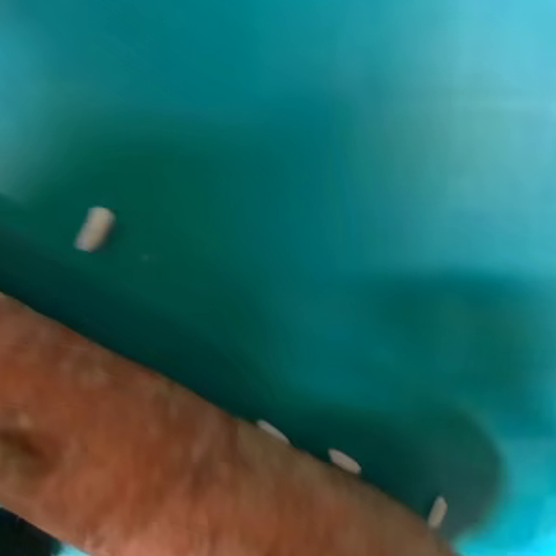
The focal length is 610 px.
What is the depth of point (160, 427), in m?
0.078
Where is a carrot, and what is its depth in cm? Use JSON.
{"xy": [255, 536], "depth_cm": 7.8}
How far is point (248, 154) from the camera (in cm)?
7.5
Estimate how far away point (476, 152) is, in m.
0.079
